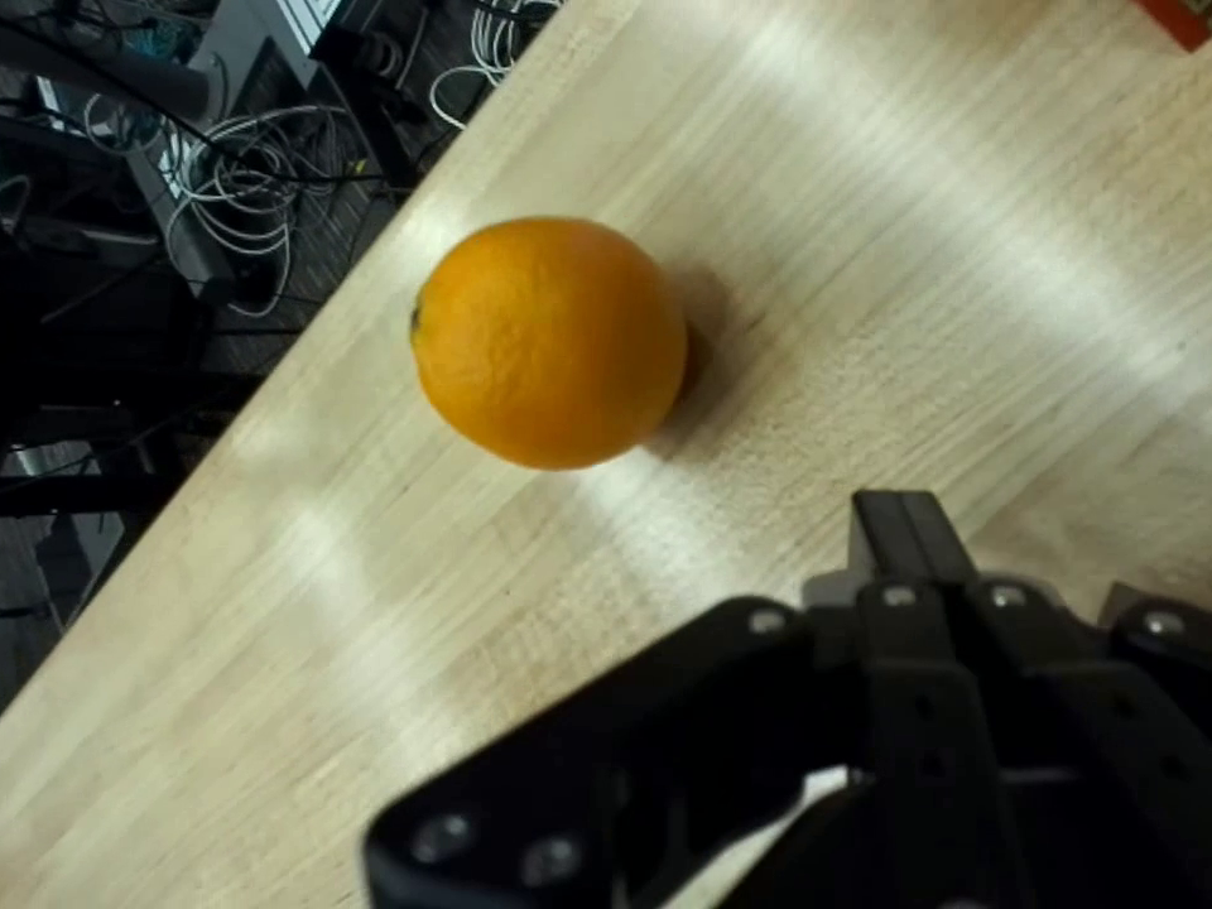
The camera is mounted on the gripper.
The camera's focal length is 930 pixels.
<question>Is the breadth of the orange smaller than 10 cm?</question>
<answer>yes</answer>
